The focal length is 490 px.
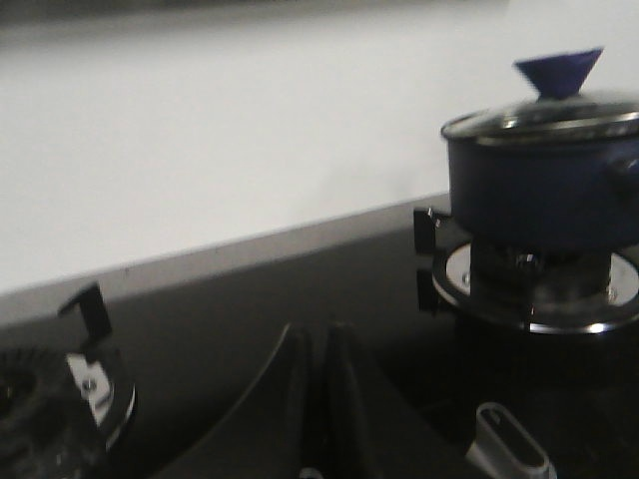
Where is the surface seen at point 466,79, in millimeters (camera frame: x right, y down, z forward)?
(193, -184, 649)

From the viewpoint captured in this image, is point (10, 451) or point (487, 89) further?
point (487, 89)

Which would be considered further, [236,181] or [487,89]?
[487,89]

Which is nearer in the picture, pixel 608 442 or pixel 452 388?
pixel 608 442

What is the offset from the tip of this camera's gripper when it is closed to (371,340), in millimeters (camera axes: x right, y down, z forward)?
(41, 61, 266)

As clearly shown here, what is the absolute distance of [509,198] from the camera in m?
0.348

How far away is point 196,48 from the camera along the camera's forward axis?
534 millimetres

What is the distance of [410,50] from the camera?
614 millimetres

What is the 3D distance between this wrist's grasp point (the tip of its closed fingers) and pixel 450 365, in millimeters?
256

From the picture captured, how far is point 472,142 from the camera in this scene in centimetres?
35.8

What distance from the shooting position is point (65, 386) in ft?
1.035

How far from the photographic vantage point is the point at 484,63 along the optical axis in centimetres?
65.1

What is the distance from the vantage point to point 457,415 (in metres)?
0.302

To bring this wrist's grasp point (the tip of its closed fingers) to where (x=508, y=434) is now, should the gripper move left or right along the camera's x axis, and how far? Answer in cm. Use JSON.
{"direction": "right", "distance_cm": 8.9}

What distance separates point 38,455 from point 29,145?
331mm

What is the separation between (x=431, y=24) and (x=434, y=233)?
29.2cm

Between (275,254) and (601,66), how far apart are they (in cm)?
54.5

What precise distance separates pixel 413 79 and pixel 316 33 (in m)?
0.140

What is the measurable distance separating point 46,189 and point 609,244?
52.0 centimetres

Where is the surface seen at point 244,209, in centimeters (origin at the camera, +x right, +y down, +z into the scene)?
(-9.3, -1.3, 60.3)

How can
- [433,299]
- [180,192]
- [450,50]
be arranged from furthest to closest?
[450,50], [180,192], [433,299]

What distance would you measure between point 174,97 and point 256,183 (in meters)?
0.134

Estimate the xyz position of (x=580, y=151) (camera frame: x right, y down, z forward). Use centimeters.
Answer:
(16.7, -4.4, 31.8)

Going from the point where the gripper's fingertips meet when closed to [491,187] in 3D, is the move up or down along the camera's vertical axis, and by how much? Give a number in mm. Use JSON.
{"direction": "up", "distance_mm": 56}

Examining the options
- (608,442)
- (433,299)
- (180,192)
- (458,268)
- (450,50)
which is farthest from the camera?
(450,50)

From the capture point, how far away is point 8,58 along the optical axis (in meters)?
0.476

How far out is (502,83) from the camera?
668 mm
